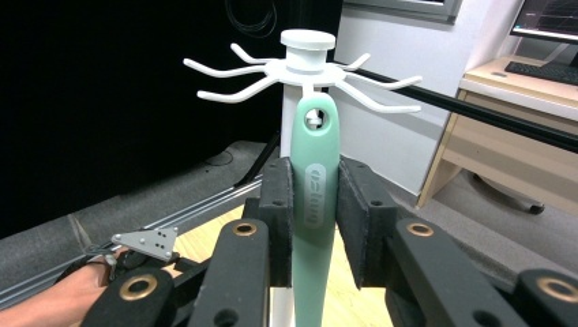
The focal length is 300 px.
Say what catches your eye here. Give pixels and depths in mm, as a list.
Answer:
- spatula handle [314,146]: 96 mm
- hook crown [307,64]: 134 mm

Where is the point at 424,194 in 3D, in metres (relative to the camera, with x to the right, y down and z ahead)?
(0.727, 0.166, 1.578)

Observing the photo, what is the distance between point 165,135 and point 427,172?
1.340 metres

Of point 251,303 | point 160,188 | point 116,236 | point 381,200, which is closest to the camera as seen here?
point 251,303

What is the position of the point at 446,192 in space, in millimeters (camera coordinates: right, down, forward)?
(947, 178, 1770)

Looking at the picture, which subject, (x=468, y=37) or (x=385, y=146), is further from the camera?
(x=385, y=146)

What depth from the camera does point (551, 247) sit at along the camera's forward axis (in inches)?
56.90

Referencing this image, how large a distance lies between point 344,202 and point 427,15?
56.08 inches

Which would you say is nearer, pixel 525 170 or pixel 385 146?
pixel 525 170

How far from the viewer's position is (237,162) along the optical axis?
1915 millimetres

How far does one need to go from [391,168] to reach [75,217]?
64.57 inches

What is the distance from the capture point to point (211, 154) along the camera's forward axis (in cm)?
172.0

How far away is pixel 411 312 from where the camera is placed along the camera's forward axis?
0.063 m

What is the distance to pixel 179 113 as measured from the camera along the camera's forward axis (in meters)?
1.444

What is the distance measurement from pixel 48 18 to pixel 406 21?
53.85 inches

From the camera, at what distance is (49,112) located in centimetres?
107.7

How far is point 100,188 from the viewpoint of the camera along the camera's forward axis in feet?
4.449

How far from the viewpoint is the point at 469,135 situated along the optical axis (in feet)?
4.357
